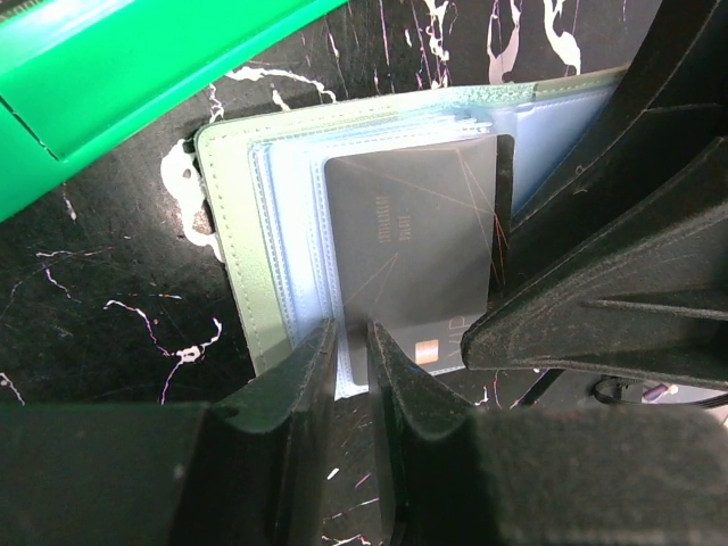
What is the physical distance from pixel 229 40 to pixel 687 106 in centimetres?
12.3

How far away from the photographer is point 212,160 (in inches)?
4.58

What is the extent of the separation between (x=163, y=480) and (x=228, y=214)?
0.10 metres

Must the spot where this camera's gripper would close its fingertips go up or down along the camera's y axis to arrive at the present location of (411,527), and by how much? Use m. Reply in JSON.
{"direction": "down", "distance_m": 0.018}

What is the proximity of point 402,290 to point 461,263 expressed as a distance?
0.069 feet

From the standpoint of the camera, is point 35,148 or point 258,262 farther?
point 258,262

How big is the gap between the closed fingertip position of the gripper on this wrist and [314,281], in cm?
2.3

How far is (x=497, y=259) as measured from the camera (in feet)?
0.48

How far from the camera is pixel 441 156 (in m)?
0.13

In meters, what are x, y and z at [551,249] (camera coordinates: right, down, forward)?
(0.064, -0.009, 0.145)

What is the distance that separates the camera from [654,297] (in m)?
0.12

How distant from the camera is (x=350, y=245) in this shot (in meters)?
0.13

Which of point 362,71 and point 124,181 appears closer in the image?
point 124,181

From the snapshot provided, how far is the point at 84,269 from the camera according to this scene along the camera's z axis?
0.359 feet

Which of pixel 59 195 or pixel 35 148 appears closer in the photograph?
pixel 35 148

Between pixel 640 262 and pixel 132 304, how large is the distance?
133 mm

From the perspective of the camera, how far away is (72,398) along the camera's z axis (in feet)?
0.38

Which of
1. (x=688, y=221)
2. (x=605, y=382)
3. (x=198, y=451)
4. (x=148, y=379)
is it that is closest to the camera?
(x=198, y=451)

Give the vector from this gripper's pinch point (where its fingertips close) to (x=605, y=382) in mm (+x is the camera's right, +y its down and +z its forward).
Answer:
(187, 60, 177)

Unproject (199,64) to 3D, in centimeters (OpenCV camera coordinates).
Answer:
(-2.9, -3.9, 8.2)

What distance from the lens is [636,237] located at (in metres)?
0.11

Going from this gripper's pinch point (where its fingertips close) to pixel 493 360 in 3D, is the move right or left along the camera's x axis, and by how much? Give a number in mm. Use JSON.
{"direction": "right", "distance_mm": 42}

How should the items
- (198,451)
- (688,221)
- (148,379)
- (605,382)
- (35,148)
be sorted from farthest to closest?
(605,382) > (148,379) > (688,221) > (35,148) > (198,451)

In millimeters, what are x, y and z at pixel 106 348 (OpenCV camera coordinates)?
(-66, 19, 118)

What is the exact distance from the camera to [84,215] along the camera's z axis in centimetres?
10.7

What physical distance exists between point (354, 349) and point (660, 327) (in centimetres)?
9.2

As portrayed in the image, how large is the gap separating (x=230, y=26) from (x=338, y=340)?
0.320ft
